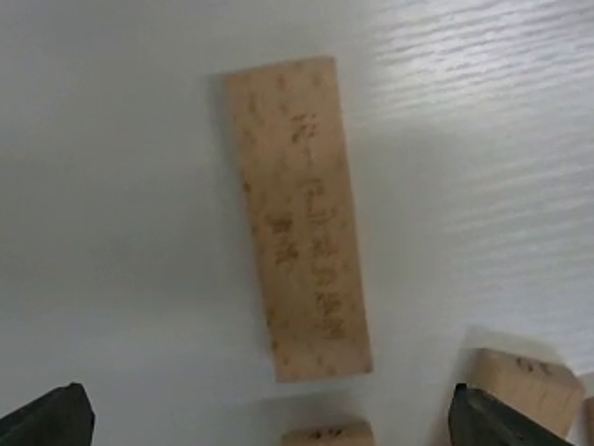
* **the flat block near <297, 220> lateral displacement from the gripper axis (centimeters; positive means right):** 0.7
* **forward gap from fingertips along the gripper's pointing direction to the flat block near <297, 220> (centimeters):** 4.2
